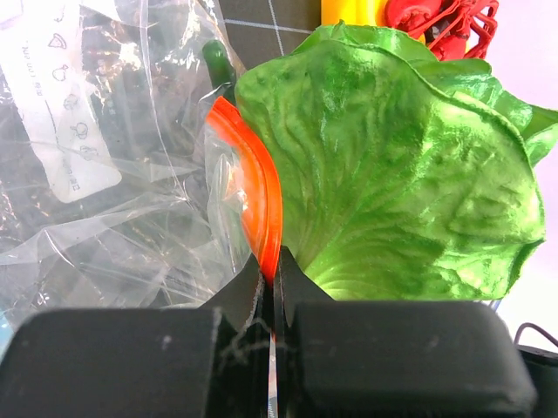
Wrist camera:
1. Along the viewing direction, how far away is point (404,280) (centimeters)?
12.0 cm
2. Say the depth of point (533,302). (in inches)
26.7 in
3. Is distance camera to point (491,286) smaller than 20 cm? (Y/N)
Y
